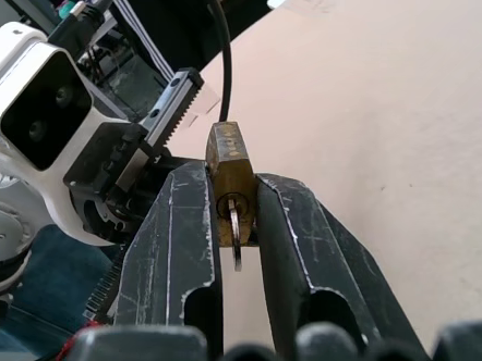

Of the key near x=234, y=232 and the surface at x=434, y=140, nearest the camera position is the key near x=234, y=232.
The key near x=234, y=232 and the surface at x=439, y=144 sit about 23 centimetres from each other.
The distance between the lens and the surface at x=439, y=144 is 28 centimetres.
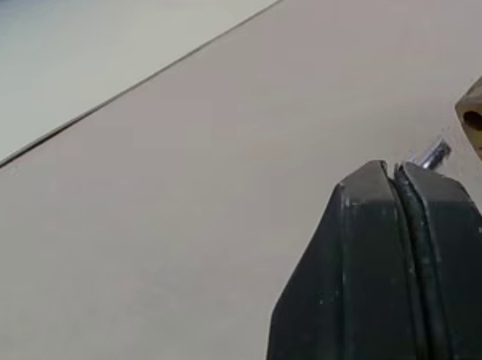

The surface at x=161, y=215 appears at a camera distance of 26 centimetres.
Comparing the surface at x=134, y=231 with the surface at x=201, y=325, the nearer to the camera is the surface at x=201, y=325.
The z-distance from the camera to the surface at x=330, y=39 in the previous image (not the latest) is 46 centimetres.
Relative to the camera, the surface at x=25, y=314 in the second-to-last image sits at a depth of 62 centimetres.
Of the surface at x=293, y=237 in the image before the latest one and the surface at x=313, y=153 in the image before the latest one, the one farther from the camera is the surface at x=313, y=153 in the image before the latest one.
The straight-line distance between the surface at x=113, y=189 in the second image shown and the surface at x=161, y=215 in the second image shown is 3 centimetres.
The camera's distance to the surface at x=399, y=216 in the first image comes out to 26 centimetres.
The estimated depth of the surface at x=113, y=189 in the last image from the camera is 28 centimetres.
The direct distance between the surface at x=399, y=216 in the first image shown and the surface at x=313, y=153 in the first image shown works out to 10 centimetres.
